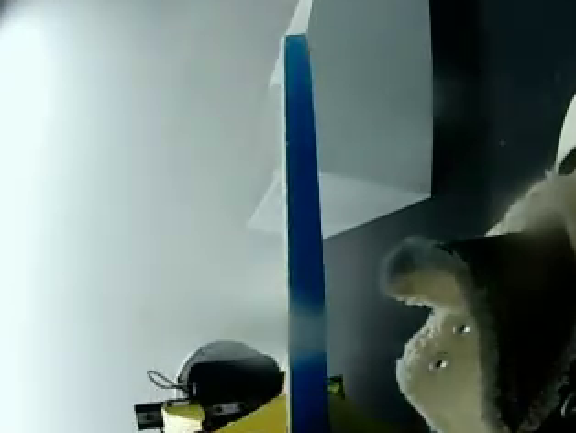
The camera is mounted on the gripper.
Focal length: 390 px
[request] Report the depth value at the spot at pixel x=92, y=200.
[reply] ~1.494 m
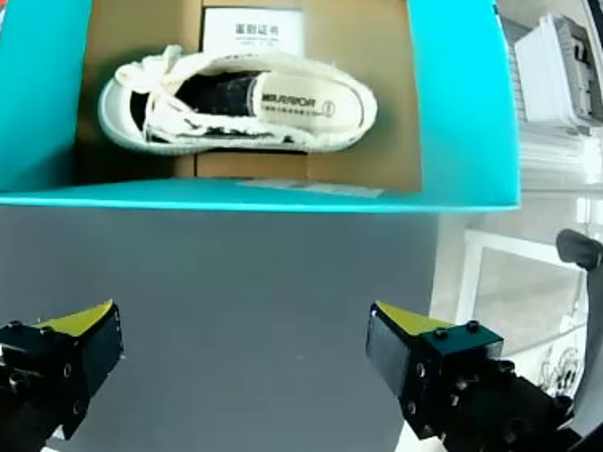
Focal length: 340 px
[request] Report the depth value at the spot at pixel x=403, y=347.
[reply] ~0.095 m
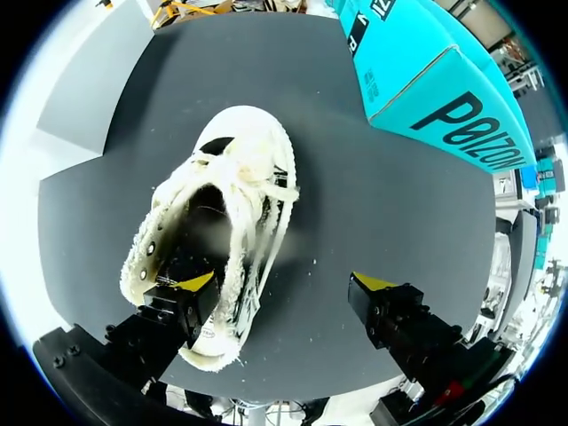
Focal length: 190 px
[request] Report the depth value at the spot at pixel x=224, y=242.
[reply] ~0.106 m
